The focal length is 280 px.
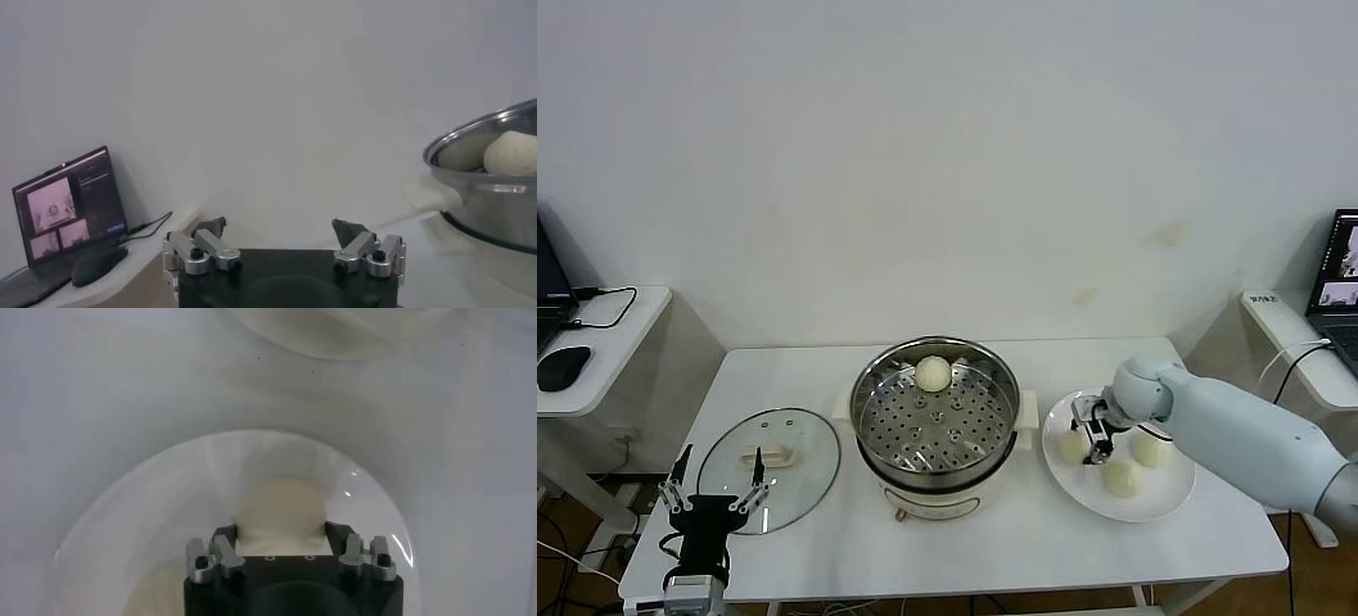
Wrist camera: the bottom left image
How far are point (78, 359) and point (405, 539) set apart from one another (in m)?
0.31

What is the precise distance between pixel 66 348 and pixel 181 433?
10.2 centimetres

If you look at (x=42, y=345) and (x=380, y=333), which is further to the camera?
(x=380, y=333)

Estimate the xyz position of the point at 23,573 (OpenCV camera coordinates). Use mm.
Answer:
(-180, 78, 200)

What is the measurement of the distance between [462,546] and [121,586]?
1.115 feet

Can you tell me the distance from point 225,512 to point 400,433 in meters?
0.19

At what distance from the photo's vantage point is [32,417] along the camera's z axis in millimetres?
200

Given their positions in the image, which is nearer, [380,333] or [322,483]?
[322,483]

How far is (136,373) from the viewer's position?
217mm

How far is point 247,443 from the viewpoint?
0.21 meters

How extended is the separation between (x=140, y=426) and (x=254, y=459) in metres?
0.09

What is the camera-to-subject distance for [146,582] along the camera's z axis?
215 millimetres

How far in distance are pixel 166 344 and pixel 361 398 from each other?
0.18m

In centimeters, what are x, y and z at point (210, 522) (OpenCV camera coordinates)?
(-4.9, 4.5, 22.9)

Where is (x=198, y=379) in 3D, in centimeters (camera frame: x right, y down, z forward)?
(-5.9, -7.3, 22.9)

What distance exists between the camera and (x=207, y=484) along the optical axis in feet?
0.72

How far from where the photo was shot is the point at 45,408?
0.20 m

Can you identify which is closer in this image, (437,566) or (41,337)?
(41,337)

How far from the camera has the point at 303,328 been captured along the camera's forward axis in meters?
0.25

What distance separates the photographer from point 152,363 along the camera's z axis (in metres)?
0.22

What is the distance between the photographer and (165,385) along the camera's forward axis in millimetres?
223
